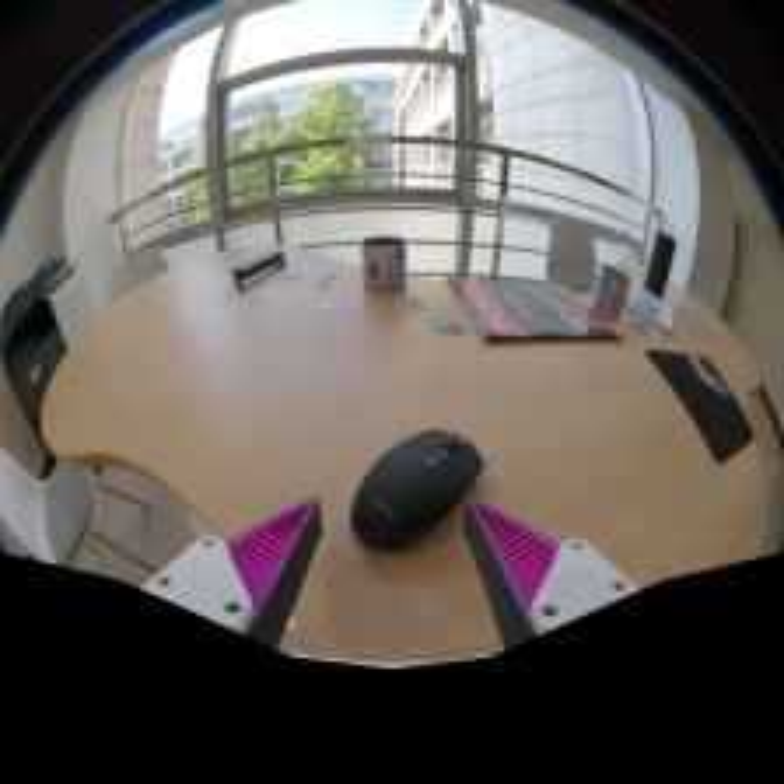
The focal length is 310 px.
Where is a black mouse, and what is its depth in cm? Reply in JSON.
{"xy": [414, 484], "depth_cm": 18.8}
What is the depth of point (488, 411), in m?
0.286
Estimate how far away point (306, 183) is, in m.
1.392
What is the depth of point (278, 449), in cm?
25.2
